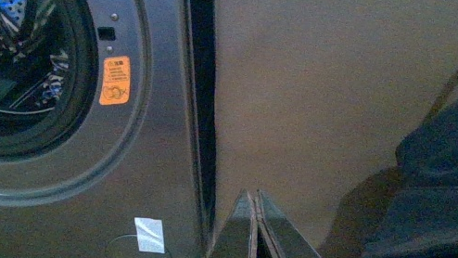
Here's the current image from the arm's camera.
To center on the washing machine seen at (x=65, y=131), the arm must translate left.
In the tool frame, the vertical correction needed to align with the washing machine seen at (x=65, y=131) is 0.19 m down.
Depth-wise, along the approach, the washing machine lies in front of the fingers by 0.34 m.
